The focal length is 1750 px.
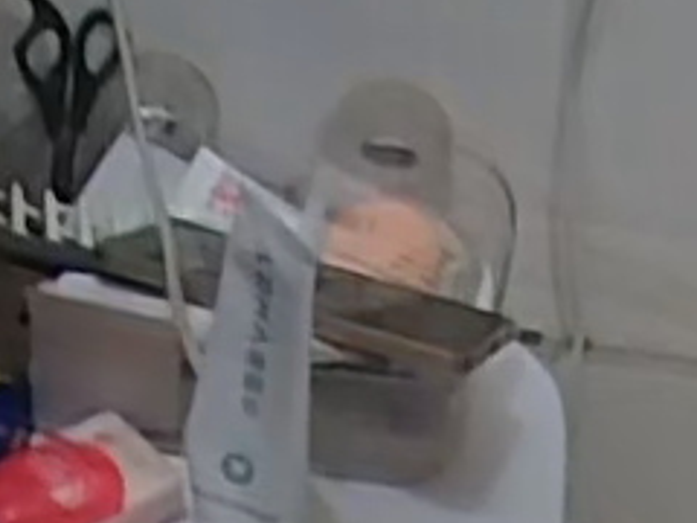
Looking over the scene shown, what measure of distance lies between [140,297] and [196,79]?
12.3cm

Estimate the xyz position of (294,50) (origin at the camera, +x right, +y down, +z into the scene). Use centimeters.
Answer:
(-3.3, -13.0, 107.4)

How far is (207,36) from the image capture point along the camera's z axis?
1068mm

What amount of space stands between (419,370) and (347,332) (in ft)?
0.119

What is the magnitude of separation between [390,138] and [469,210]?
0.055 metres

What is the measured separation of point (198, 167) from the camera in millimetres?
789

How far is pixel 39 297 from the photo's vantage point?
0.698 metres

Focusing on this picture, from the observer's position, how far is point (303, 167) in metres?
0.808

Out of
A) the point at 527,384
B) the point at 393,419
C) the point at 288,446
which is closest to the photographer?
the point at 288,446

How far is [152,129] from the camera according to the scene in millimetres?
790

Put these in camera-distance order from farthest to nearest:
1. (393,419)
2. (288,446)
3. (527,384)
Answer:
(527,384) > (393,419) > (288,446)

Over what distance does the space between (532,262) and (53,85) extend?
0.768 ft

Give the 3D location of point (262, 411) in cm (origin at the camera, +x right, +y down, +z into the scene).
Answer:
(-3.1, 5.5, 64.1)

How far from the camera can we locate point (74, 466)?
2.295 ft

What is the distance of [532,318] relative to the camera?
33.01 inches

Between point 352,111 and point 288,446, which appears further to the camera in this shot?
point 352,111

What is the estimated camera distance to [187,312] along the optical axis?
0.692 metres

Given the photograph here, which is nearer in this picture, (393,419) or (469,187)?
(393,419)

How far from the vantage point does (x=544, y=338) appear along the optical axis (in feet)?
2.789

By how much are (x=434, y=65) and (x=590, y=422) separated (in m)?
0.275

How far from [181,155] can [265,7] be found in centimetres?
25.9

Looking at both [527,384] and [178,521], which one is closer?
[178,521]

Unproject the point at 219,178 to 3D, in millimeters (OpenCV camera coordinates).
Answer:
(-58, -37, 784)
